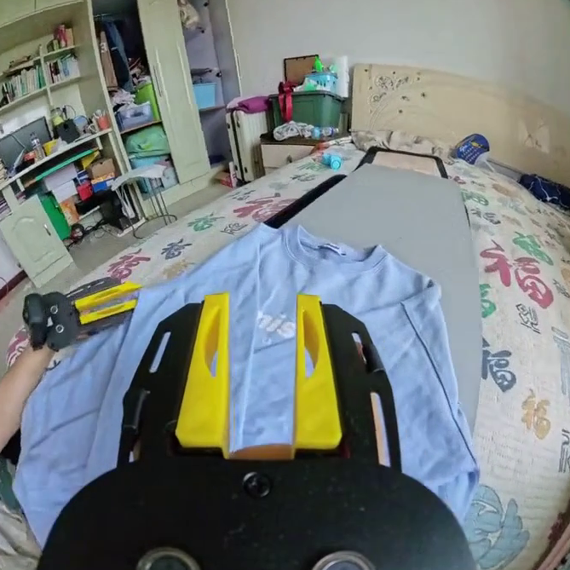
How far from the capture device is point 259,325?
1.129ft

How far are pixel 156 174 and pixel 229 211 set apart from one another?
1.195 metres

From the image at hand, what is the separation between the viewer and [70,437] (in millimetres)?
198

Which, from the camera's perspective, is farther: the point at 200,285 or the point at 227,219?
the point at 227,219

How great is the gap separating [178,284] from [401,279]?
0.398m

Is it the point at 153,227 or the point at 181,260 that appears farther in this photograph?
the point at 153,227

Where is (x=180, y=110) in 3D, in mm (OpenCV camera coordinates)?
(-941, -1682, 1825)

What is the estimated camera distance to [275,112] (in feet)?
5.533

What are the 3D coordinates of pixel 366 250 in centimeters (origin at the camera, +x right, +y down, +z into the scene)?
(16.1, -6.9, 46.3)

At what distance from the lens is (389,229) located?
55.0cm

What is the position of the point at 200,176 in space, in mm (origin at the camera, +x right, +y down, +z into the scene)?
(-870, -1162, 2335)

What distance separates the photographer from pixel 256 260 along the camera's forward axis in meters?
0.466

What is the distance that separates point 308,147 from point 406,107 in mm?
825

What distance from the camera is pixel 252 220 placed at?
0.661 m

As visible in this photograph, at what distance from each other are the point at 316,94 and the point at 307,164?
2.838 feet

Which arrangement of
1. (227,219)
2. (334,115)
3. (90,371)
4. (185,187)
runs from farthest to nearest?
1. (185,187)
2. (334,115)
3. (227,219)
4. (90,371)

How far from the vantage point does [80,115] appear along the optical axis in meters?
1.402

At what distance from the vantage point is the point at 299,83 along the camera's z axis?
1.497 meters

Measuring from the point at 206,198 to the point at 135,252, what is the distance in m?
1.742

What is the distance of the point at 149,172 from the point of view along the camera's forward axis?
1.479m

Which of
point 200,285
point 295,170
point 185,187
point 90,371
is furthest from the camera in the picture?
point 185,187

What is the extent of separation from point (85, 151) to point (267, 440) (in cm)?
240.4

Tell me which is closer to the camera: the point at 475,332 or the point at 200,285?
the point at 475,332
